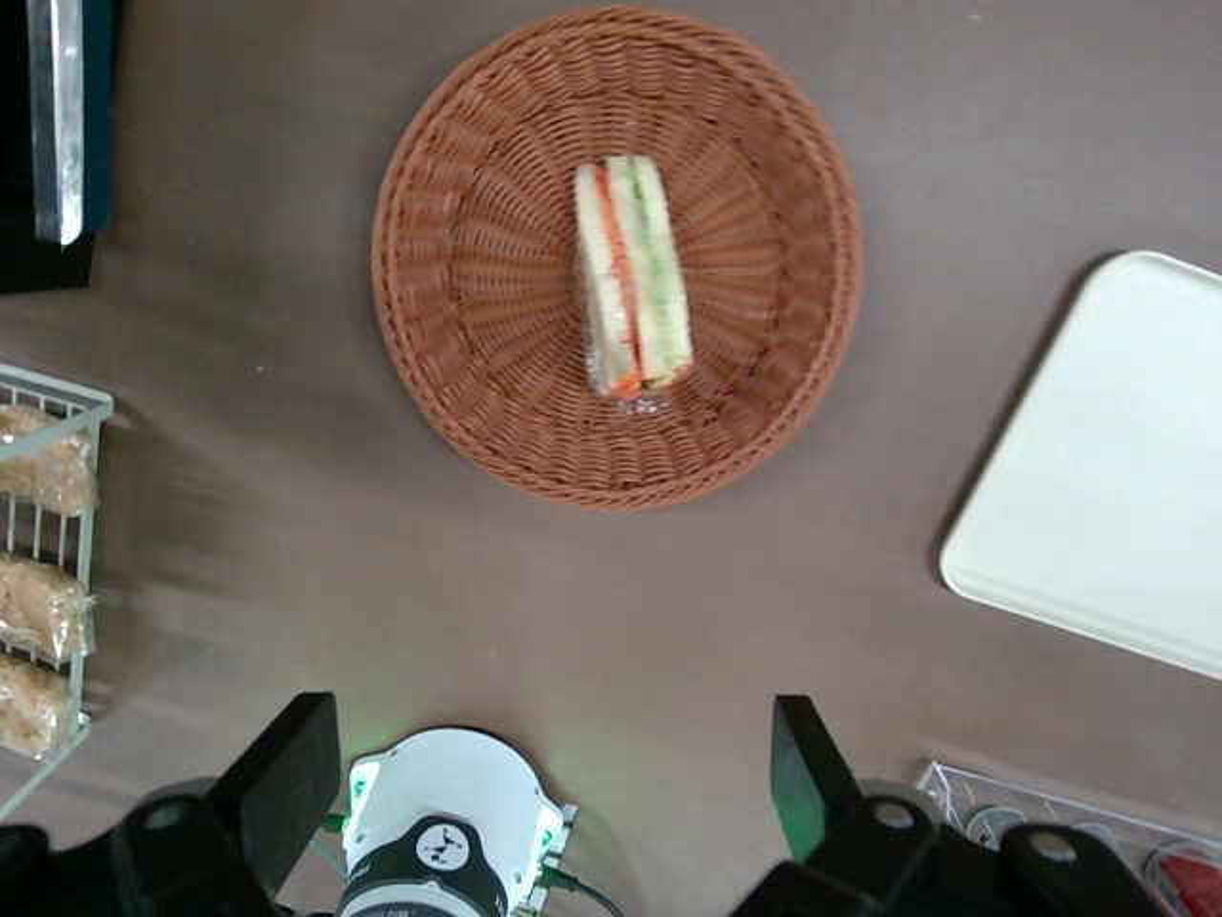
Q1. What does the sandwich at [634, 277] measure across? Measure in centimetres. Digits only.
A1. 5.6

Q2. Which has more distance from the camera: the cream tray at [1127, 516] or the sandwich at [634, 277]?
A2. cream tray

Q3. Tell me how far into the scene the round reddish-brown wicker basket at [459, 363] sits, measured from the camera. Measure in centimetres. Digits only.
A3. 49.9

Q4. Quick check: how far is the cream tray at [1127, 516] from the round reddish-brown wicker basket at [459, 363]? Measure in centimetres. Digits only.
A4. 49.3

